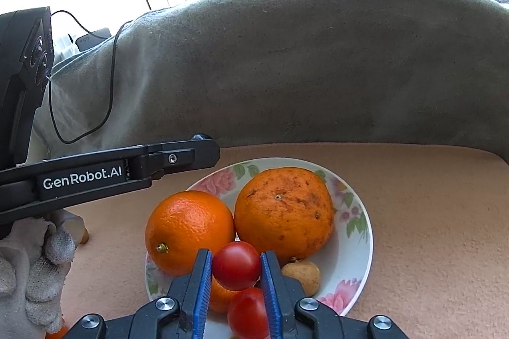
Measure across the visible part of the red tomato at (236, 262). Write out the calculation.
Actual span ≈ 2.4 cm
Edge pixels: (236, 241), (236, 290)
Apparent span = 290 - 241 = 49 px
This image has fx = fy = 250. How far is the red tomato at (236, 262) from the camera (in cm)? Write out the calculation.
Depth = focal length · actual span / apparent span = 250 · 2.4 / 49 = 12.2 cm
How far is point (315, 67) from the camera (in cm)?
19.2
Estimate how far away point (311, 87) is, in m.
0.209
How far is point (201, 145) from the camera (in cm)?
15.6
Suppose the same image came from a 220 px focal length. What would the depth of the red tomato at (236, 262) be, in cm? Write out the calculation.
Depth = focal length · actual span / apparent span = 220 · 2.4 / 49 = 10.8 cm
